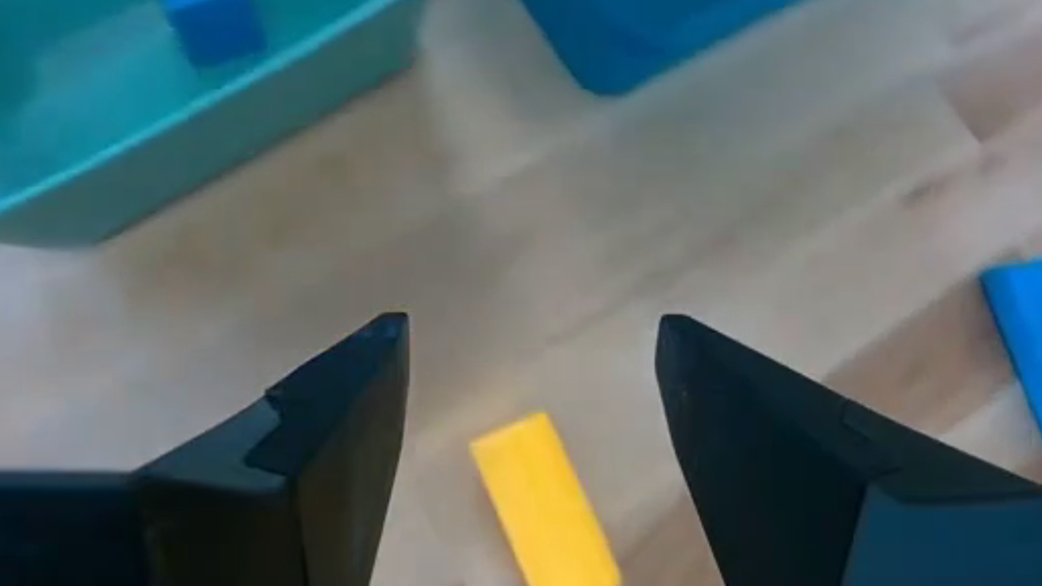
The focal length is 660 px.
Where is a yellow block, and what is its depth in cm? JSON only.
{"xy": [536, 493], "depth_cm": 21.7}
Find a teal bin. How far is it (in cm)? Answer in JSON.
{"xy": [37, 122], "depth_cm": 25.5}
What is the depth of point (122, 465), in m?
0.23
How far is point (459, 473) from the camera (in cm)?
24.0
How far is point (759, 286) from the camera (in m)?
0.27
